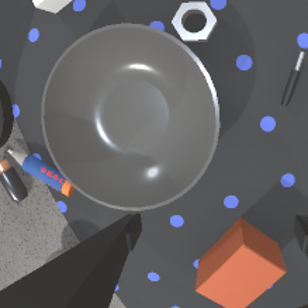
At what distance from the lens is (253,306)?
29.6cm

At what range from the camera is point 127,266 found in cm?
31.5

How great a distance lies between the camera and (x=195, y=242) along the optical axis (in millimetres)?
287

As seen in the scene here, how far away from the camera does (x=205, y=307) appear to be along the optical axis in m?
0.310

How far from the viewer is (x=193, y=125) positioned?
239 millimetres

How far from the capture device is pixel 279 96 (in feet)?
0.752

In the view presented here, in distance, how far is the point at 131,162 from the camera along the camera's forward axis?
0.269 metres

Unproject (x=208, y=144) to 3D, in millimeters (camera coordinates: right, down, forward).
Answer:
(42, -8, 219)

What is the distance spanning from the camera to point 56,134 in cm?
25.1

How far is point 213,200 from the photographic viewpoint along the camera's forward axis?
0.883 ft
